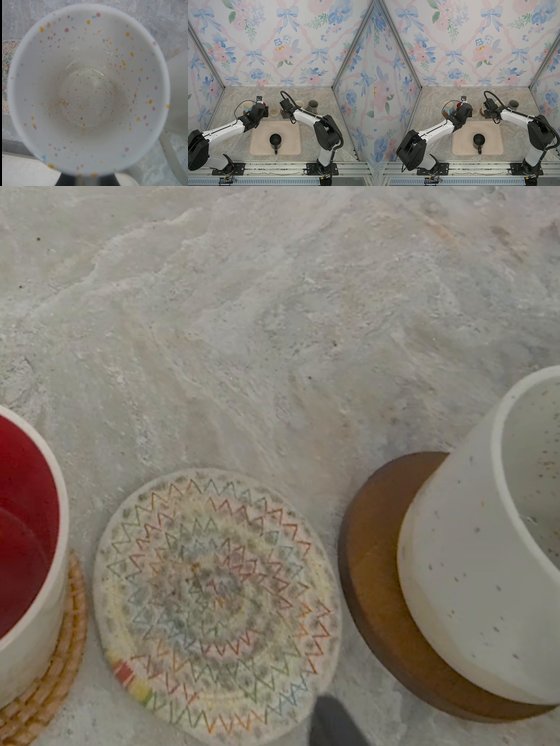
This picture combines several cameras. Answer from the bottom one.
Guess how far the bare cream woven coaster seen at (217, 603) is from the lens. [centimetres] 28.2 centimetres
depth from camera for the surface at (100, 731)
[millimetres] 255 millimetres
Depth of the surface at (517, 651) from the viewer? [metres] 0.246 metres
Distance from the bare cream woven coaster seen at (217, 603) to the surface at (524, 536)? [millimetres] 122 millimetres
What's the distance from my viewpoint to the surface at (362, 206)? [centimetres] 42.5 centimetres
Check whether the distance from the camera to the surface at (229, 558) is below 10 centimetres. nope
